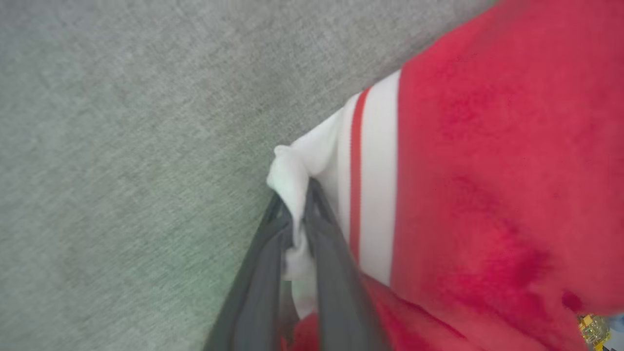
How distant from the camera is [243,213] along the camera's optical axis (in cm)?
9.2

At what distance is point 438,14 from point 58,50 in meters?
0.137

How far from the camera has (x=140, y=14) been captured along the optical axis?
0.258 ft

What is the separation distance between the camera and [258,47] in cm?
8.3

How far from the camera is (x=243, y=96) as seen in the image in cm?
8.5

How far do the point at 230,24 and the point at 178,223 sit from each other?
2.95 inches

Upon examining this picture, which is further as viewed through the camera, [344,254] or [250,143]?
[250,143]

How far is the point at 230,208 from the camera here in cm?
9.1

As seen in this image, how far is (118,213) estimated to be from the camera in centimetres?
8.8

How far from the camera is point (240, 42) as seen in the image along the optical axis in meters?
0.082

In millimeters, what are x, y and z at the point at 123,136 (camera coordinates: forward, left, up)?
(84, 67, 11)

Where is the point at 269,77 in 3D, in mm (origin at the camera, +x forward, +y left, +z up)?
(84, 15, 32)

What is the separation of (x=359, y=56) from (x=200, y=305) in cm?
11.8

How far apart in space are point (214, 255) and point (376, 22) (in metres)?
0.107

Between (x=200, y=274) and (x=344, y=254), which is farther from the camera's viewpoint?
(x=200, y=274)

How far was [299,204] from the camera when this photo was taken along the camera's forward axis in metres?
0.083

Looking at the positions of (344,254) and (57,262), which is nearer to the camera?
(344,254)
